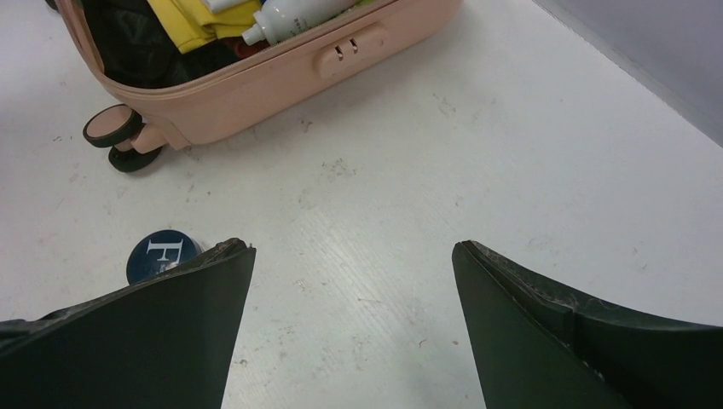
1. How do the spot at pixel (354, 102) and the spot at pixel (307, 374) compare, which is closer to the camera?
the spot at pixel (307, 374)
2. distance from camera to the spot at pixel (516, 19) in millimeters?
474 millimetres
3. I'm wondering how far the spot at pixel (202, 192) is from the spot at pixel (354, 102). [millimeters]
194 millimetres
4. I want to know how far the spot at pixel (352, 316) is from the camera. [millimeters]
332 millimetres
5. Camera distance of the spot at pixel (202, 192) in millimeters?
385 millimetres
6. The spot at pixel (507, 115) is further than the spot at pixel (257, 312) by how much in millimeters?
80 millimetres
